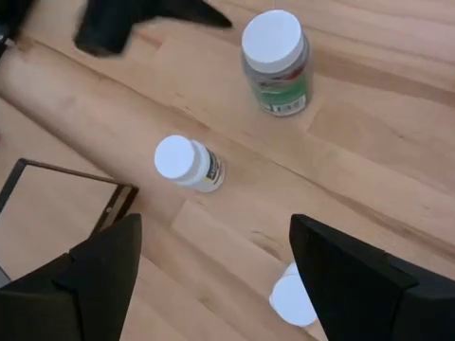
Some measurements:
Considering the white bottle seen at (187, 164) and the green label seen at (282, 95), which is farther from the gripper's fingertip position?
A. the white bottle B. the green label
B
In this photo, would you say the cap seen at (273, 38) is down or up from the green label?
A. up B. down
A
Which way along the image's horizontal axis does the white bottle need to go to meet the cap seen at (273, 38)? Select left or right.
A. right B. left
A
